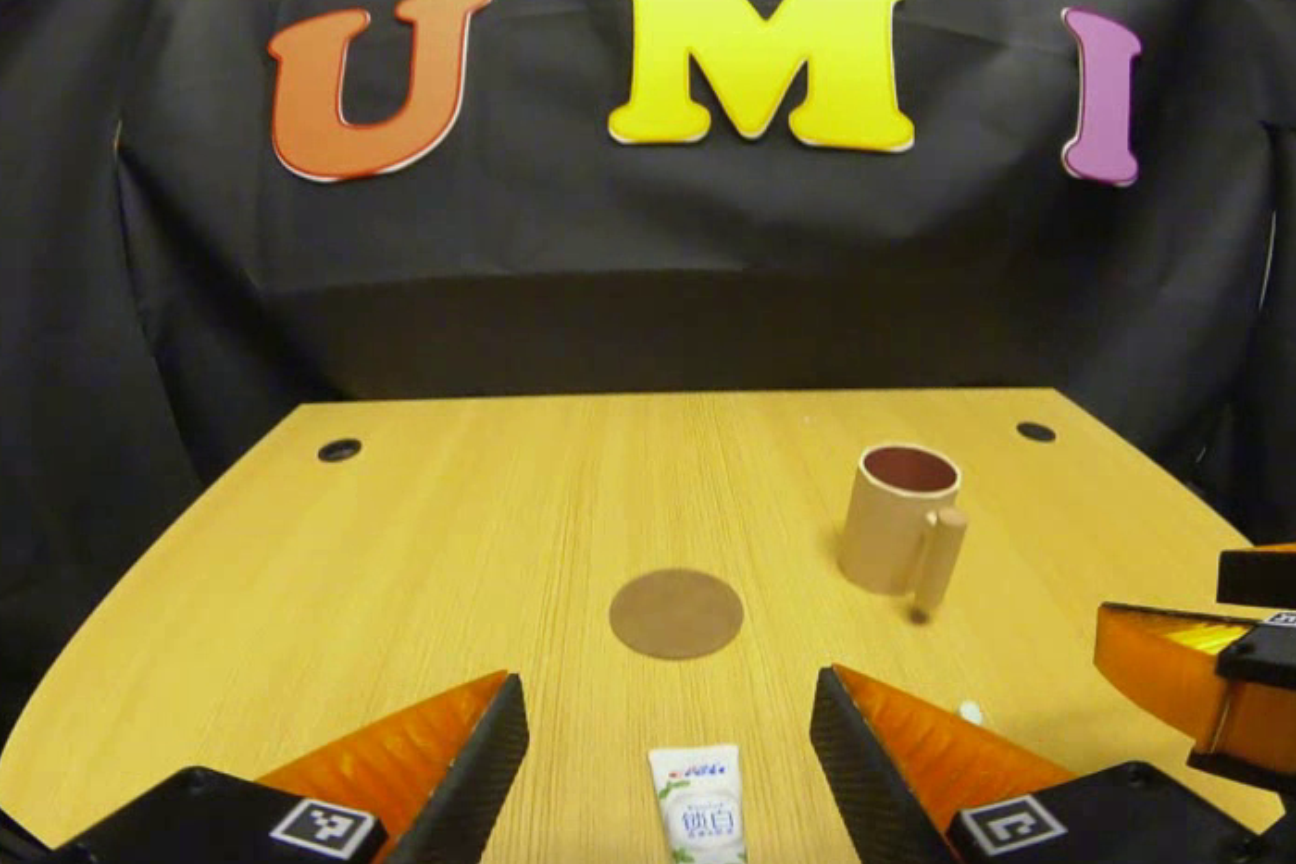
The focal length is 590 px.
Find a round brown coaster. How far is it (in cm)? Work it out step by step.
Position in the image: (674, 611)
Endpoints: (610, 607), (742, 620)
Apparent size = sqrt((742 - 610)^2 + (620 - 607)^2) = 133 px
Real size ≈ 8.8 cm
Distance = focal length * real size / apparent size = 590 * 8.8 / 133 = 39.0 cm
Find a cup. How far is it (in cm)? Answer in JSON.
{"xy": [902, 517], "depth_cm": 35.9}
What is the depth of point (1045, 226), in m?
0.62
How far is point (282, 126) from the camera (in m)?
0.48
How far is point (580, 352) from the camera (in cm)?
67.9
